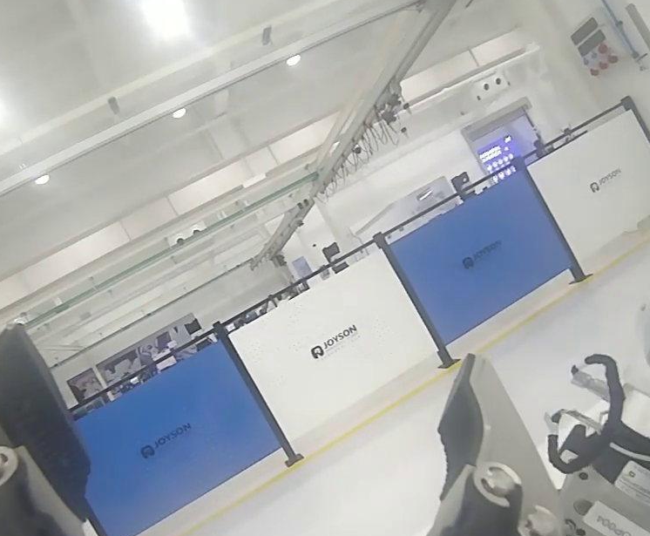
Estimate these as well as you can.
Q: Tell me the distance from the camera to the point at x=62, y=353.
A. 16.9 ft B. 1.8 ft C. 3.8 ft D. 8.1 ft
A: A. 16.9 ft
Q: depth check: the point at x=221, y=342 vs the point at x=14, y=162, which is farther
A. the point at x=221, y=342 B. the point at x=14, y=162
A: B. the point at x=14, y=162
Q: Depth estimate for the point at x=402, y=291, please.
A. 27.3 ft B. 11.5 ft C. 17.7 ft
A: B. 11.5 ft
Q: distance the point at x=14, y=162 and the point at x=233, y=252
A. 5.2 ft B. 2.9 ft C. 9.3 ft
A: C. 9.3 ft
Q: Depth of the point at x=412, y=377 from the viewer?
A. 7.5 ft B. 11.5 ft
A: B. 11.5 ft
